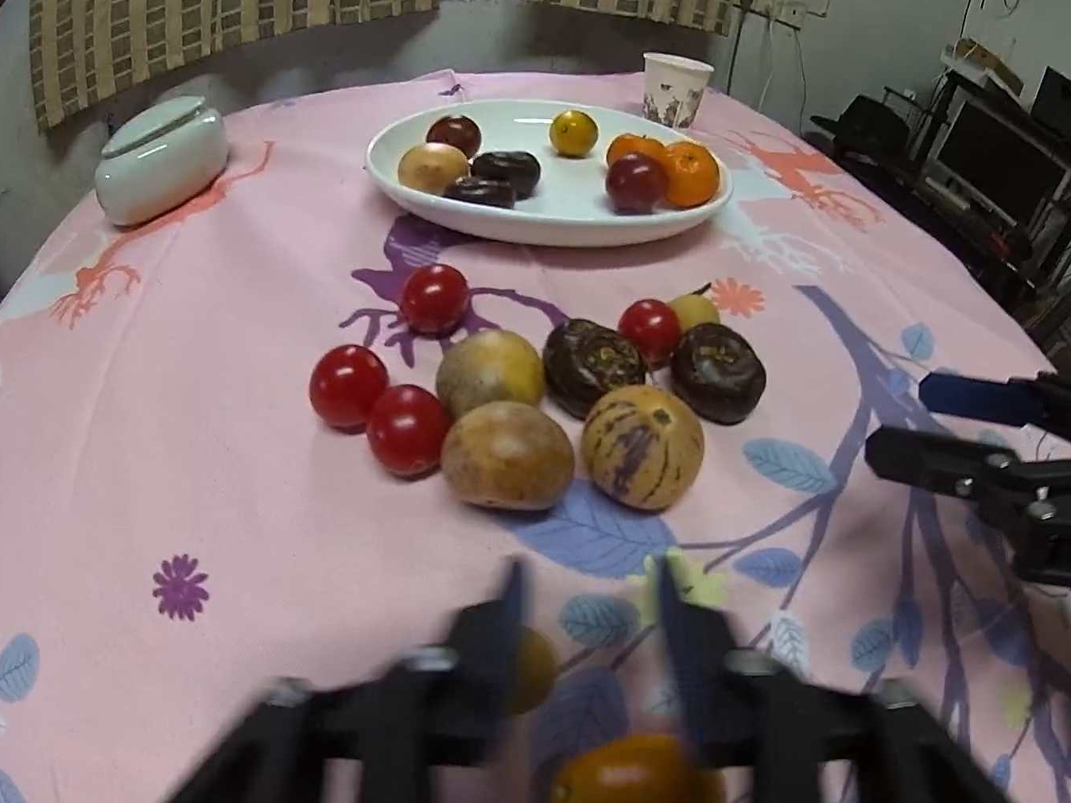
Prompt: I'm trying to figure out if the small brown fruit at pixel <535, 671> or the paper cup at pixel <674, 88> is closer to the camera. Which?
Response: The small brown fruit.

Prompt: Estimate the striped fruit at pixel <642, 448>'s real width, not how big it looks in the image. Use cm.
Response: Approx. 4.0 cm.

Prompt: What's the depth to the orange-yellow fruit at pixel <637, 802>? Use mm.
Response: Approx. 88 mm.

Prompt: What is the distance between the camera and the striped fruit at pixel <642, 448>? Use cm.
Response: Approx. 14.8 cm.

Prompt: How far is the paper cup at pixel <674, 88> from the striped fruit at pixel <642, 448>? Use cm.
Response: Approx. 43.1 cm.

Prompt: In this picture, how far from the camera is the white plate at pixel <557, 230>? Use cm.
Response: Approx. 22.5 cm.

